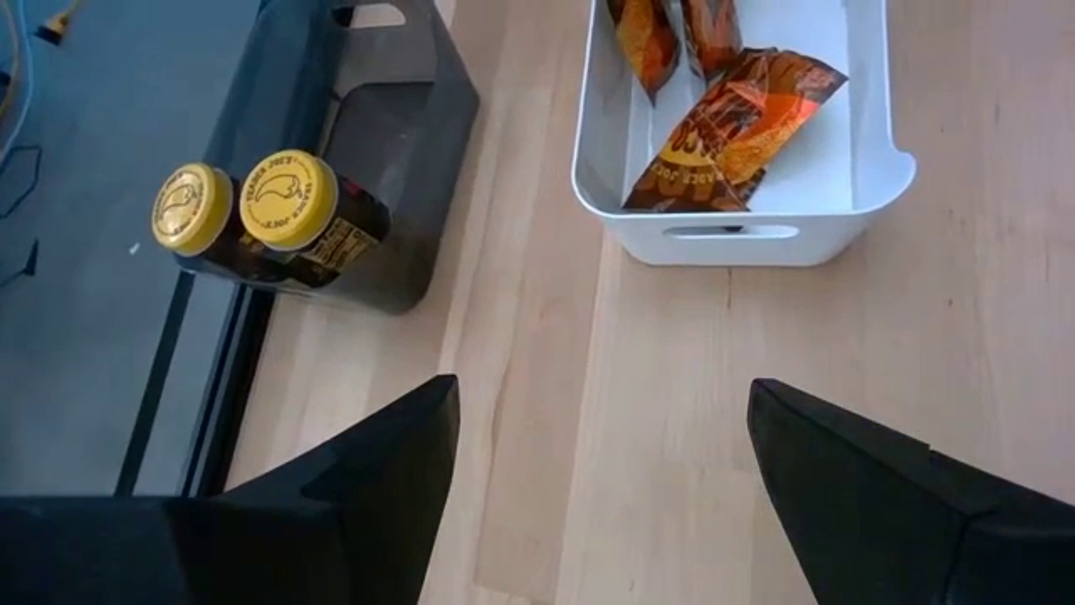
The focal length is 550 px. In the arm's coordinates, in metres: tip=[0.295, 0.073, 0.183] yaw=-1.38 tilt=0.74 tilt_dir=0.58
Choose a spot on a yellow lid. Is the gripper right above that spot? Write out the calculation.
Yellow lid: pixel (289, 187)
Where the gripper would land: (685, 457)
Offset right in the image ~ -0.166 m
Offset up in the image ~ 0.124 m
Image right, in the arm's axes = (cos(yaw), sin(yaw)) = (cos(-1.38), sin(-1.38)) = (0.190, -0.982)
Image up, in the arm's axes = (-sin(yaw), cos(yaw)) = (0.982, 0.190)
Move = offset right * image right + offset up * image up = -0.166 * (0.190, -0.982) + 0.124 * (0.982, 0.190) = (0.090, 0.187) m
New position = tip + move = (0.295, 0.073) + (0.090, 0.187) = (0.385, 0.260) m
Distance to move = sqrt(0.090**2 + 0.187**2) = 0.208 m
Lined up (within 0.02 m)? 0.208 >= 0.02, so no
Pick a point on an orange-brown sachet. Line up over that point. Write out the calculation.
Orange-brown sachet: pixel (714, 41)
Where the gripper would land: (685, 457)
Offset right in the image ~ 0.039 m
Offset up in the image ~ 0.213 m
Image right, in the arm's axes = (cos(yaw), sin(yaw)) = (cos(-1.38), sin(-1.38)) = (0.190, -0.982)
Image up, in the arm's axes = (-sin(yaw), cos(yaw)) = (0.982, 0.190)
Move = offset right * image right + offset up * image up = 0.039 * (0.190, -0.982) + 0.213 * (0.982, 0.190) = (0.217, 0.002) m
New position = tip + move = (0.295, 0.073) + (0.217, 0.002) = (0.512, 0.075) m
Distance to move = sqrt(0.217**2 + 0.002**2) = 0.217 m
Already lined up (within 0.02 m)? 0.217 >= 0.02, so no
